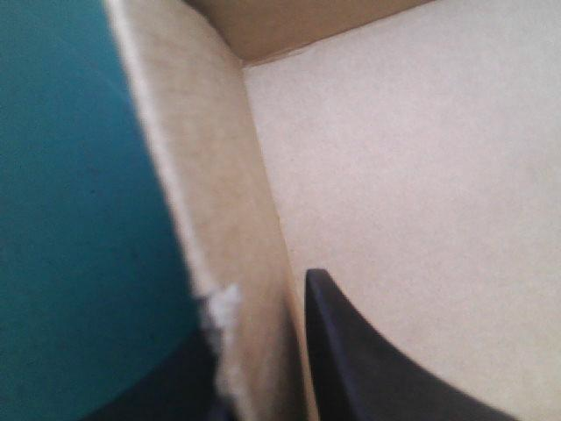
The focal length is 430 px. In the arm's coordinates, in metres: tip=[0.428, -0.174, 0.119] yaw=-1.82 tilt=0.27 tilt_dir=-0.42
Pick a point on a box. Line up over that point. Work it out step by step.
Box: at (324, 133)
Spot straight below the gripper: (275, 260)
Error right in the picture ~ 0.019 m
Error up in the picture ~ 0.047 m
Picture right, in the arm's axes = (cos(yaw), sin(yaw)) = (cos(-1.82), sin(-1.82)) = (-0.247, -0.969)
Picture up, in the arm's axes = (-sin(yaw), cos(yaw)) = (0.969, -0.247)
Move = error right * picture right + error up * picture up = 0.019 * (-0.247, -0.969) + 0.047 * (0.969, -0.247) = (0.041, -0.030) m
New position = tip + move = (0.428, -0.174) + (0.041, -0.030) = (0.469, -0.204) m
Length of the move = sqrt(0.041**2 + (-0.030)**2) = 0.051 m
Lined up before moving (within 0.02 m)? 0.051 >= 0.02, so no
